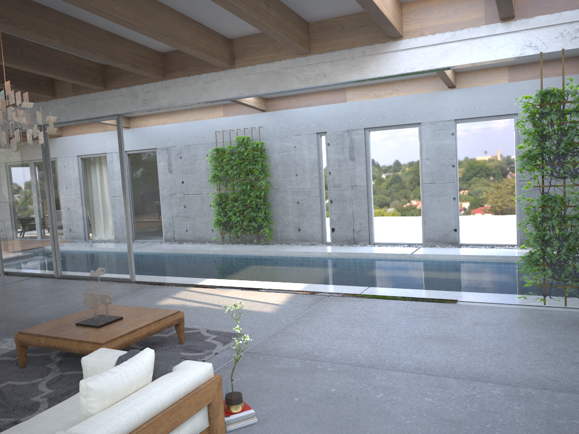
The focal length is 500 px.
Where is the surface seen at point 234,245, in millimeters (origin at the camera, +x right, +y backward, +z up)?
(-1292, -11872, -676)

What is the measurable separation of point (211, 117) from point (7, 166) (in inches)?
185

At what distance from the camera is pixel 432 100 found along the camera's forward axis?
985 cm

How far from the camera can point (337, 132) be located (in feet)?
35.4

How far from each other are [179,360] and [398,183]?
802 centimetres

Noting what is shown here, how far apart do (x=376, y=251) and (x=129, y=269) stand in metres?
4.62

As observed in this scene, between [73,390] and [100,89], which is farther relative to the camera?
[100,89]

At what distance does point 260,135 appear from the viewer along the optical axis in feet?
38.2

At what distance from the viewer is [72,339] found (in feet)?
14.0

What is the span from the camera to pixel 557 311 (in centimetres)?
538

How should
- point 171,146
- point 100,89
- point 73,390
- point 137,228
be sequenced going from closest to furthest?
point 73,390 < point 100,89 < point 171,146 < point 137,228

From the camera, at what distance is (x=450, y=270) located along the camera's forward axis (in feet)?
26.3

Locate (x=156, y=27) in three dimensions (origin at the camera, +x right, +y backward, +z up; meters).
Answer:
(-1.46, -5.52, 2.09)

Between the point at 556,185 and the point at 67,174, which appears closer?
the point at 556,185

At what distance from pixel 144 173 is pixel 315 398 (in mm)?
10871

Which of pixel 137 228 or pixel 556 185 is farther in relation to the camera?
pixel 137 228

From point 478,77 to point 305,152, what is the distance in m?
3.83

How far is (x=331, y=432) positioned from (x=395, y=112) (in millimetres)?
8073

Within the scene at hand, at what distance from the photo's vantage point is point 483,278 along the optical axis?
7.35m

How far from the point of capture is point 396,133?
33.8 ft

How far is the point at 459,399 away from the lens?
352 cm

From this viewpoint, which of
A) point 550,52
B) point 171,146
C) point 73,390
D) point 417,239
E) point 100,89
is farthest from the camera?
point 171,146

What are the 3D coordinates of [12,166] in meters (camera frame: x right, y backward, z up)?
(-5.19, -9.38, 0.94)
